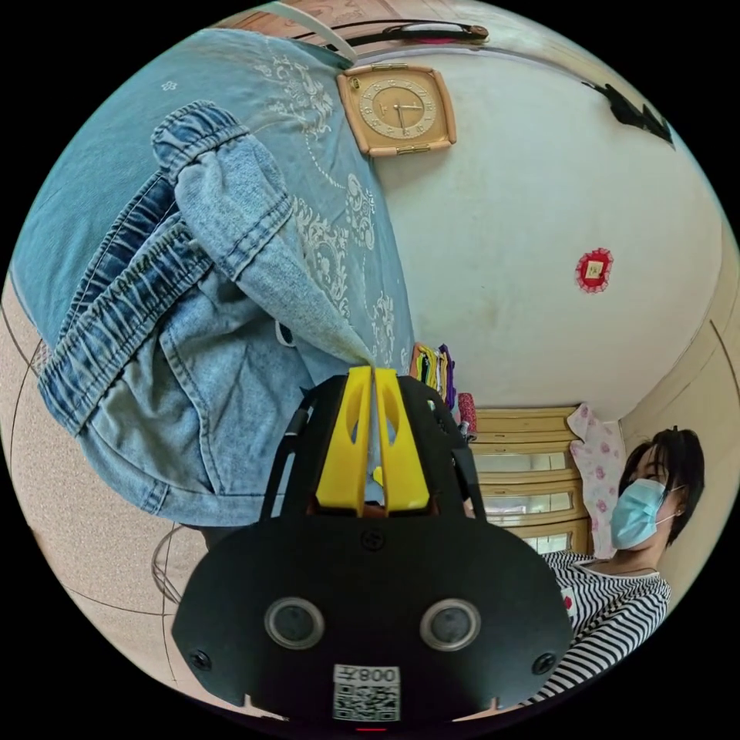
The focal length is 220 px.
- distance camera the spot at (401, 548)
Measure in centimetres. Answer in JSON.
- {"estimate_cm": 4.5}
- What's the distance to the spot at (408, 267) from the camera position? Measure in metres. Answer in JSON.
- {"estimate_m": 1.005}
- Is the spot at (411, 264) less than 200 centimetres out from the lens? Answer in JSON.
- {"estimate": true}
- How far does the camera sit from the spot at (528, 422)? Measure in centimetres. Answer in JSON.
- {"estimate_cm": 174.8}
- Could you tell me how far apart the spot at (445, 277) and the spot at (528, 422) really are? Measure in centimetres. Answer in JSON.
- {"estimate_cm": 166.3}
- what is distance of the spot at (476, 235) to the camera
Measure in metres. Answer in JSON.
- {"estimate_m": 0.790}
